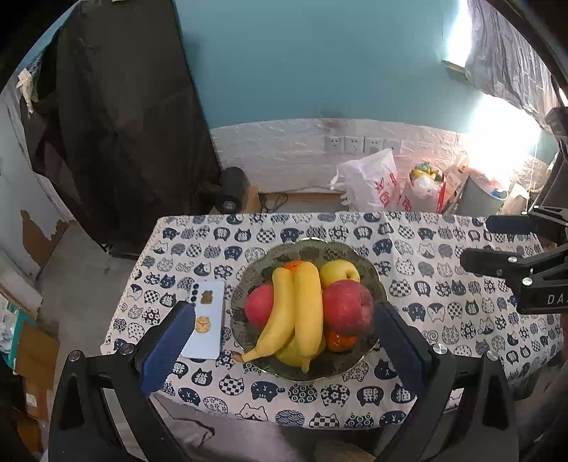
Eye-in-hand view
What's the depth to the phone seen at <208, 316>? Somewhere near 36.2 cm.
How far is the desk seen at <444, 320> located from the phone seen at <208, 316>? About 42.5 cm.
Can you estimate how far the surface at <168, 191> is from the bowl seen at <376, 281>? It comes to 68.2 cm.
